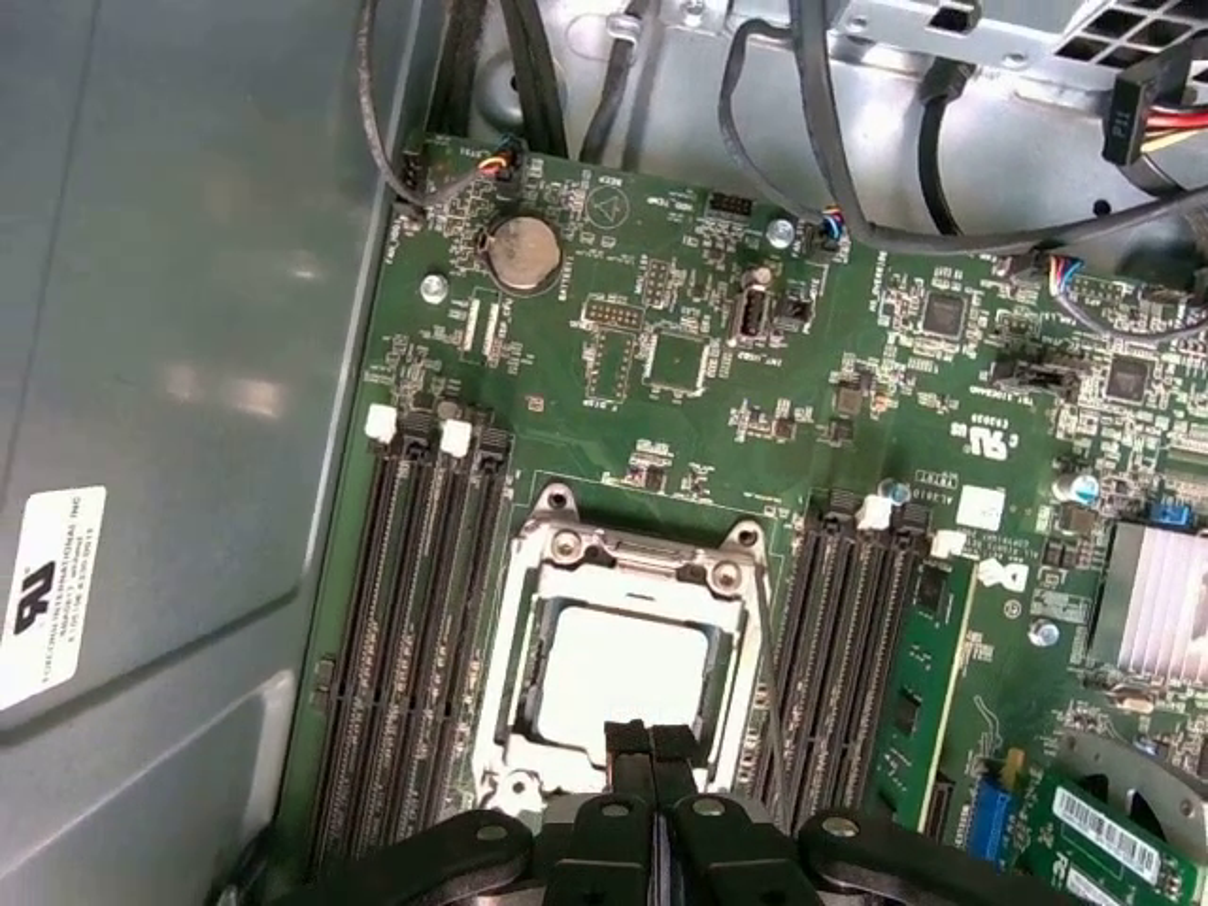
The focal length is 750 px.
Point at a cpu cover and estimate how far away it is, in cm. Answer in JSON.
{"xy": [633, 561], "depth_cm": 21.1}
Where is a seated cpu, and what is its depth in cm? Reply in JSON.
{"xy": [621, 665], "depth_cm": 20.8}
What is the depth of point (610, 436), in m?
0.216
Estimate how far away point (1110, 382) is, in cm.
21.8
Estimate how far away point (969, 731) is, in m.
0.220
